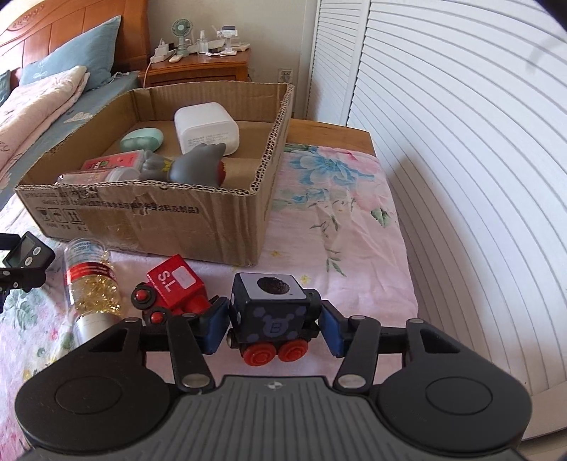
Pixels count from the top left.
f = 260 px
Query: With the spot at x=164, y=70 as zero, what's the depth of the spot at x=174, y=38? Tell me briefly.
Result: Looks like 12.8 cm.
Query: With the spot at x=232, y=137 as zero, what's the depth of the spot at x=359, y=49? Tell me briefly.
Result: Looks like 26.6 cm.
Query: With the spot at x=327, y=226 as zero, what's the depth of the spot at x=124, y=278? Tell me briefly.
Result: Looks like -4.2 cm.
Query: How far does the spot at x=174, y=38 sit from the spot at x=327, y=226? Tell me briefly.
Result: Around 139.0 cm, point to point.
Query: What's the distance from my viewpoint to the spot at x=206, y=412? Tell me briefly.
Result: The spot at x=206, y=412 sits about 4.6 cm away.
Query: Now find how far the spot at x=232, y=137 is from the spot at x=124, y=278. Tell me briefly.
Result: Around 17.5 cm, point to point.
